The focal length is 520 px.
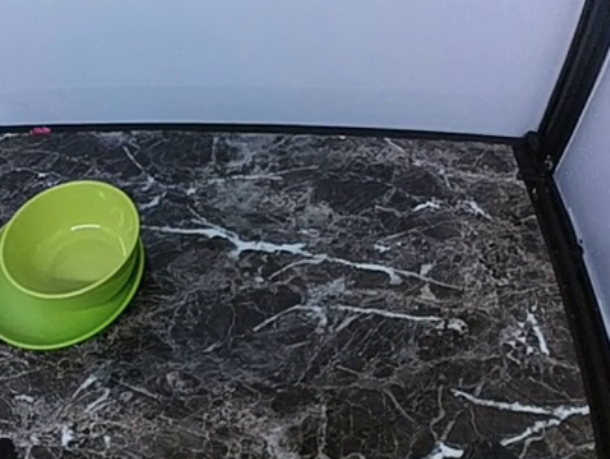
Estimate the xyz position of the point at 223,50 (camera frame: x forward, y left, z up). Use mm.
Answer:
(489, 78, 176)

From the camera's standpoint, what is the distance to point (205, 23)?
1.524 feet

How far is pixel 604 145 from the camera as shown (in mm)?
477

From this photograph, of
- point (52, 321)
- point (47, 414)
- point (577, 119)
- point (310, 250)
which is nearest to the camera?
point (47, 414)

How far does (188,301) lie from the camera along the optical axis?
0.398 m

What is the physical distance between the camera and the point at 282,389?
1.173 ft

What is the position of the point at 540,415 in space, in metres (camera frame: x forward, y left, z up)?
(0.350, -0.180, -0.138)

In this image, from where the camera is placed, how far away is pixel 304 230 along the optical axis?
0.450 metres

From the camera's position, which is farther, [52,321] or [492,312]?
[492,312]

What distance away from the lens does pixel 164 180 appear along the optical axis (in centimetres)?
48.0

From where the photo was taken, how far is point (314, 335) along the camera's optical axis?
0.386m

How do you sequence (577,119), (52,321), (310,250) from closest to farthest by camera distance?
(52,321) < (310,250) < (577,119)

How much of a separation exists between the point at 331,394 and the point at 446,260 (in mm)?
157

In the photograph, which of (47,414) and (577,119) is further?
(577,119)

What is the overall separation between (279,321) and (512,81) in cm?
35.5

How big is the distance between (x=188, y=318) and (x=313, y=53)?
0.281 metres

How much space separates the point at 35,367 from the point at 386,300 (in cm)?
27.9

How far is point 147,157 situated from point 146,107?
0.246 feet

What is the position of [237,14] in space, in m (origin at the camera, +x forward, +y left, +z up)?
(0.458, 0.060, 0.202)

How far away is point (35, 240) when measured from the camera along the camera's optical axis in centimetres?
38.4

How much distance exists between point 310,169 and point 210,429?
0.263 m

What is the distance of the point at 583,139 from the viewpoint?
51.8 cm

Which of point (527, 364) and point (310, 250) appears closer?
point (527, 364)
